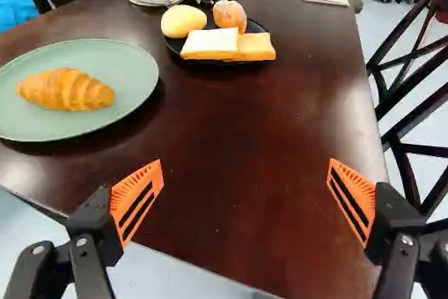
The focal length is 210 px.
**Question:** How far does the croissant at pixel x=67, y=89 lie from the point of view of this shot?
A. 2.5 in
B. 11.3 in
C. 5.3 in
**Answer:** B. 11.3 in

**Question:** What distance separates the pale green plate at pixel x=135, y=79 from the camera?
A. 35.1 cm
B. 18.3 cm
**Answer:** A. 35.1 cm

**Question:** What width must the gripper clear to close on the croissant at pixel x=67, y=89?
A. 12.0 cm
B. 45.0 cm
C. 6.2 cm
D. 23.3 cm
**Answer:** C. 6.2 cm

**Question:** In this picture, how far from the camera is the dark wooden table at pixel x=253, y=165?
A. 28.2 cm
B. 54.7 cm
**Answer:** A. 28.2 cm

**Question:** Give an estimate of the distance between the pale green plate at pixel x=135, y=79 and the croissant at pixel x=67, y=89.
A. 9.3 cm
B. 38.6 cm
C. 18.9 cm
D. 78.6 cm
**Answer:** A. 9.3 cm

